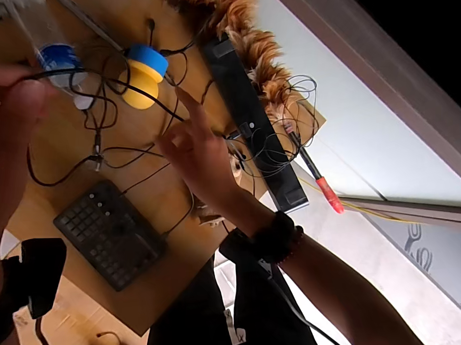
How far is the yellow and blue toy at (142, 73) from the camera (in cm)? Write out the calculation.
Endpoints: (152, 47), (131, 106)
Physical size: about 11.3 cm
Size in the image = sqrt((152 - 131)^2 + (106 - 47)^2) = 63 px
Focal length: about 250 px
Distance from the camera = focal length * physical size / size in the image = 250 * 11.3 / 63 = 44.8 cm
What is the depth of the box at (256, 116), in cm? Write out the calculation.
Endpoints: (211, 40), (296, 209)
Physical size: about 37.9 cm
Size in the image = sqrt((296 - 211)^2 + (209 - 40)^2) = 189 px
Distance from the camera = focal length * physical size / size in the image = 250 * 37.9 / 189 = 50.1 cm
